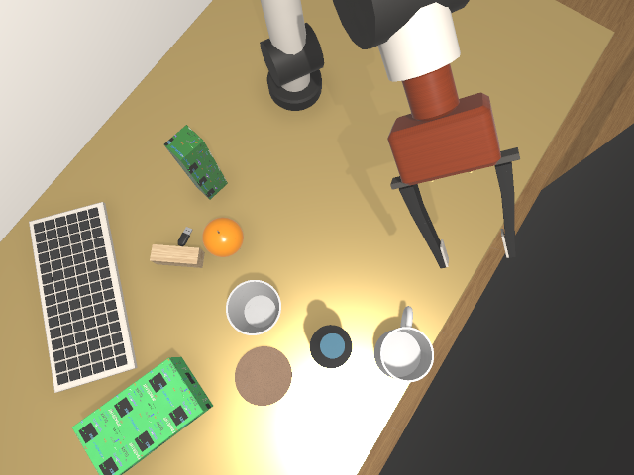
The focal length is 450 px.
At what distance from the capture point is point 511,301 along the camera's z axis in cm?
115.0

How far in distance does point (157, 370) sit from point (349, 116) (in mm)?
565

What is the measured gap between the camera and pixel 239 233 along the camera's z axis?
76.5 cm

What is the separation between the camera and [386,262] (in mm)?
798

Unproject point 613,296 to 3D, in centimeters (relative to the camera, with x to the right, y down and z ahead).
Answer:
(47.9, 9.5, 70.3)

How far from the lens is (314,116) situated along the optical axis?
0.870 meters

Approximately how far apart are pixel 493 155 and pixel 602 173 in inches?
35.81

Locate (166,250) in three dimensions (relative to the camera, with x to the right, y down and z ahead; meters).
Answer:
(-0.254, 0.022, 0.770)

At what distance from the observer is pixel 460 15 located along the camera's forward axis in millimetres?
924

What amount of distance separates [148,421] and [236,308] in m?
0.207

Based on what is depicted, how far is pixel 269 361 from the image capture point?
2.479 feet

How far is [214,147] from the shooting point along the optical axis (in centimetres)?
85.6

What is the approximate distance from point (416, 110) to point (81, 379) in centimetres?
68.4

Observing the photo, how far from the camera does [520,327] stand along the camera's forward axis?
99.1 centimetres

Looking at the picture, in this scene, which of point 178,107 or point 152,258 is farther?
point 178,107

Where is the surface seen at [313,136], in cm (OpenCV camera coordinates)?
(-0.6, -19.5, 86.0)

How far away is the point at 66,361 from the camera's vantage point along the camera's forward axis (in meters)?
0.748

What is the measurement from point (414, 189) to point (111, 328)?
0.585m

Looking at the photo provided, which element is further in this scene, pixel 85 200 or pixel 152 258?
pixel 85 200

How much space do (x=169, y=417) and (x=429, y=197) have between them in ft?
1.871
